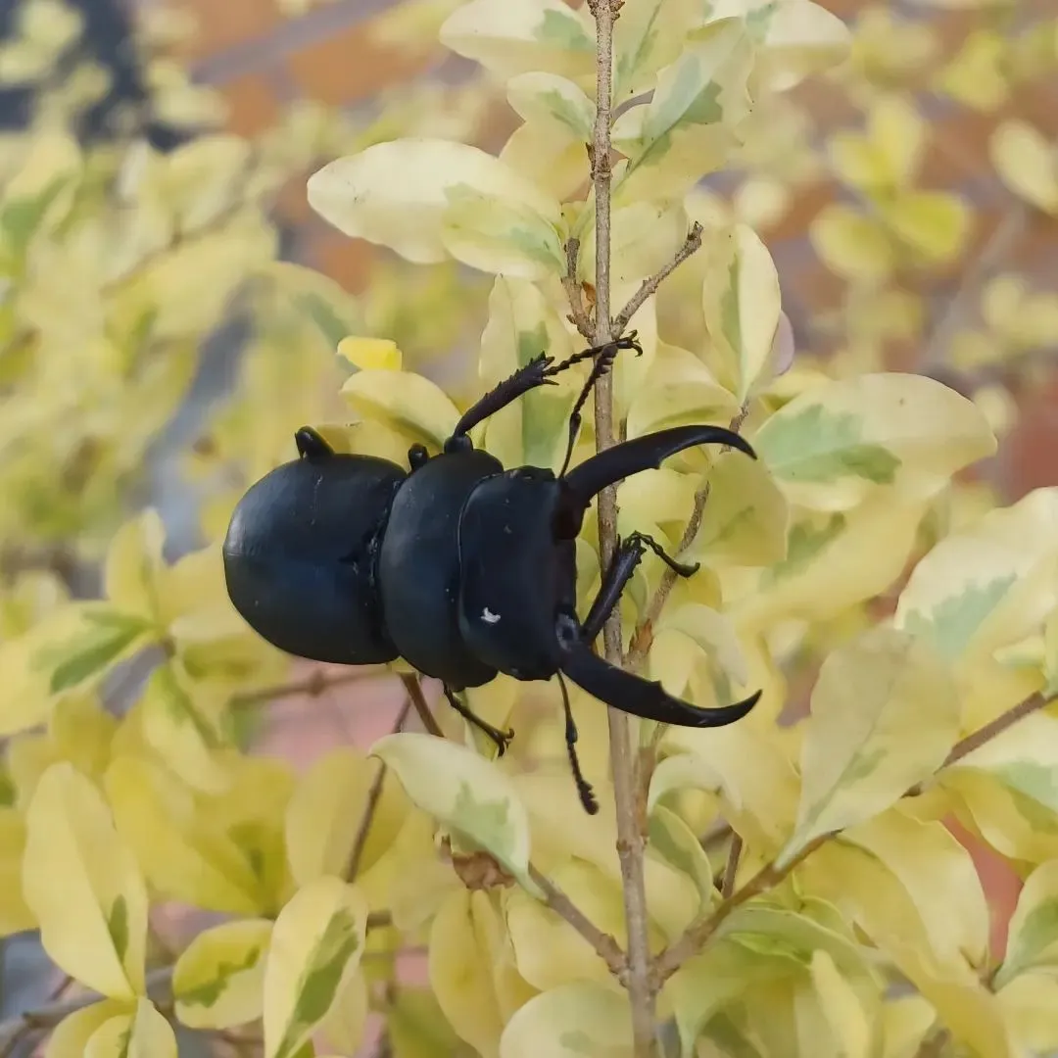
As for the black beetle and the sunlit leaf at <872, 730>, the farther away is the black beetle.
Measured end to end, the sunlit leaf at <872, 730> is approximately 0.023 m.
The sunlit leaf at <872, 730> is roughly 0.013 m across.
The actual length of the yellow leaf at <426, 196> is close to 0.026 m.
